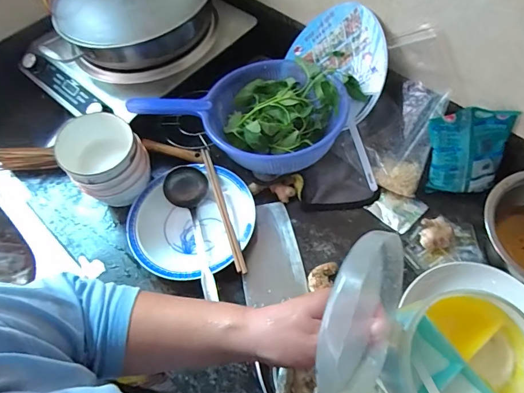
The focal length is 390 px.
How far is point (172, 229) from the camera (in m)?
0.608
